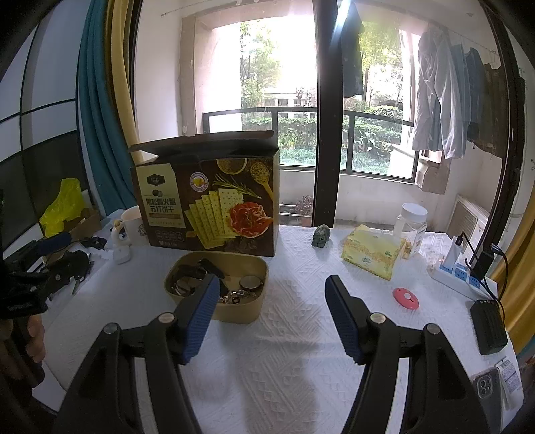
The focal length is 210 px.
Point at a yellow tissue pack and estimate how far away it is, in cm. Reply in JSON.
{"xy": [371, 254], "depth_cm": 37.0}
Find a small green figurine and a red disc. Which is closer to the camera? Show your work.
Small green figurine: at (321, 236), depth ~ 45.9 cm
Red disc: at (405, 298), depth ~ 29.0 cm
Comparison: 29.0 < 45.9
Closer: red disc
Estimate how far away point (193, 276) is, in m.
0.30
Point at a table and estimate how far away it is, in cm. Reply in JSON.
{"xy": [284, 351], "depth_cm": 25.0}
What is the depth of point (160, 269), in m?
0.40
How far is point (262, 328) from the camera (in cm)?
28.6
